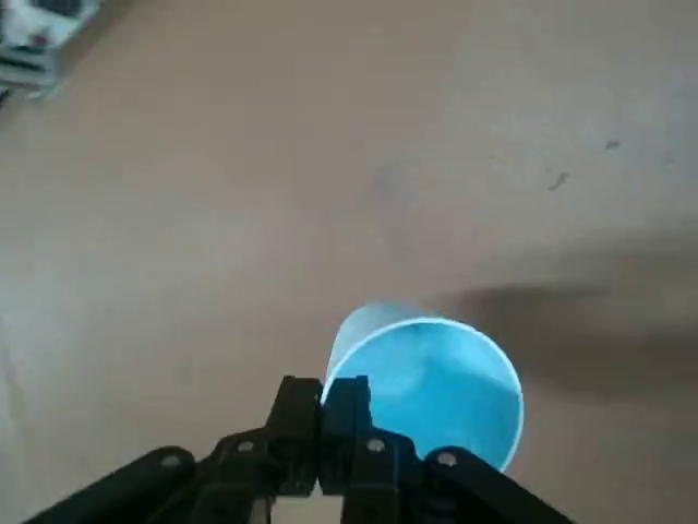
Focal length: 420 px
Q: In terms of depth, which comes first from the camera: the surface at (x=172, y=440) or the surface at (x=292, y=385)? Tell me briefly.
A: The surface at (x=292, y=385), by the look of it.
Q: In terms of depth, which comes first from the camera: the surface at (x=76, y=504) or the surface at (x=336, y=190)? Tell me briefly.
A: The surface at (x=76, y=504), by the look of it.
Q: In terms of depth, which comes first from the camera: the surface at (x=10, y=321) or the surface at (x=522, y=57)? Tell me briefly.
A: The surface at (x=522, y=57), by the look of it.
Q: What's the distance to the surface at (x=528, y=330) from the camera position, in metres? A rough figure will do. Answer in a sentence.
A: The camera is 0.29 meters from the surface at (x=528, y=330).
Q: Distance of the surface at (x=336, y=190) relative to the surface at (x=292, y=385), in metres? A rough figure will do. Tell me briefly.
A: Straight line: 0.24 meters.
